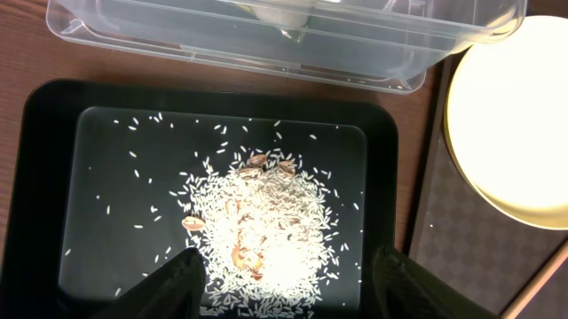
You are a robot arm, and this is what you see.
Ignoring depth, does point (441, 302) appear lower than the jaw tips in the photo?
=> yes
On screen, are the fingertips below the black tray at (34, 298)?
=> no
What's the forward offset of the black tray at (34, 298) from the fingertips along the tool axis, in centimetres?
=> 7.4 centimetres
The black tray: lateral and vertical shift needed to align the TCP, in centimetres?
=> 18.7 centimetres left / 11.4 centimetres down
